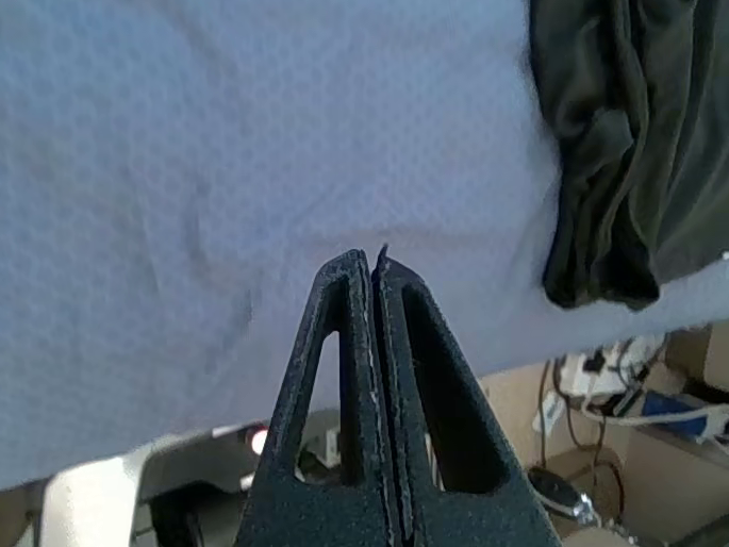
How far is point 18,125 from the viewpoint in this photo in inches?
8.48

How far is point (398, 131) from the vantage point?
30.9cm

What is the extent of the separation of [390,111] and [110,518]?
506mm

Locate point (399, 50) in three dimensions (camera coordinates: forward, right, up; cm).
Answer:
(30.2, 1.4, 9.6)

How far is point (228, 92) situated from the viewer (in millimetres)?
255

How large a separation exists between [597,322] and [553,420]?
3.374ft

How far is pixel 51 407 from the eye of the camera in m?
0.257

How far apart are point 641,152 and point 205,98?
9.31 inches

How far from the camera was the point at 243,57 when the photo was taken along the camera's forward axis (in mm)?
257

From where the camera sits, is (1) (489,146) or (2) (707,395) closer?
(1) (489,146)

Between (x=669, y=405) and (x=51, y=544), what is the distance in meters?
1.377

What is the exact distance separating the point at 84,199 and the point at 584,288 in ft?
0.921

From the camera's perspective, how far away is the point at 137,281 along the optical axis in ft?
0.826

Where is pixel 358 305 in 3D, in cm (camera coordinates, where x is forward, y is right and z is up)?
(11.0, -0.1, -0.5)

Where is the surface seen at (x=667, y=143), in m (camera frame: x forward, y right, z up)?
(0.383, 0.160, 0.069)

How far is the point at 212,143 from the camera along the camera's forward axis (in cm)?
25.4

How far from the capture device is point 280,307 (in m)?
0.296

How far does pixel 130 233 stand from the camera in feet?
0.800

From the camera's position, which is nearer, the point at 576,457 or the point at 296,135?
the point at 296,135

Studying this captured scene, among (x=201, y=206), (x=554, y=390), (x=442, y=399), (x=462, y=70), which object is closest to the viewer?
(x=442, y=399)

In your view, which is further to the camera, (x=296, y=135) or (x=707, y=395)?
(x=707, y=395)

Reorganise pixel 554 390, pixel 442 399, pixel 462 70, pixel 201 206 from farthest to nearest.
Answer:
pixel 554 390 → pixel 462 70 → pixel 201 206 → pixel 442 399

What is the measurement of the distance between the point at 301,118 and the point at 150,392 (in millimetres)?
129
